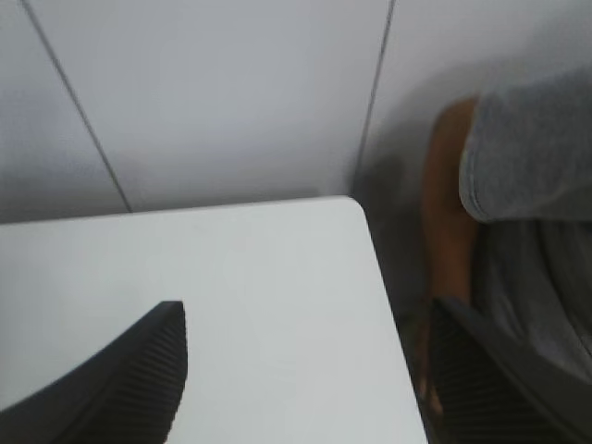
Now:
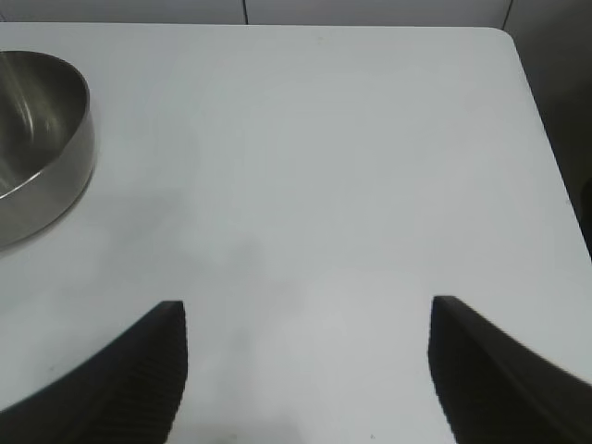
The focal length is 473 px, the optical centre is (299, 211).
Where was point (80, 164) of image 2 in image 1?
out of view
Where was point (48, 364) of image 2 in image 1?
out of view
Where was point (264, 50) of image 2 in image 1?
[149, 258]
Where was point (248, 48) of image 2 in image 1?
[133, 257]
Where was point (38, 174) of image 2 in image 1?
out of view
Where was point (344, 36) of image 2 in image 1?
[224, 229]
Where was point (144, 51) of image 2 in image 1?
[28, 275]
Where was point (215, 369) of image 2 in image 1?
out of view
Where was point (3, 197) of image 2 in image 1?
out of view
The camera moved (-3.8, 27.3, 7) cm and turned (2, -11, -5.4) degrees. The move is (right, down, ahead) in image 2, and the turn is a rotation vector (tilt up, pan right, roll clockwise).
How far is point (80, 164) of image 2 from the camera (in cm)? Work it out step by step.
Same point in image 1: out of view, so can't triangulate
Estimated depth ≈ 37.8 cm
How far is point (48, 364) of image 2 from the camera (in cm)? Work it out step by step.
Same point in image 1: out of view, so can't triangulate
Estimated depth ≈ 31.9 cm
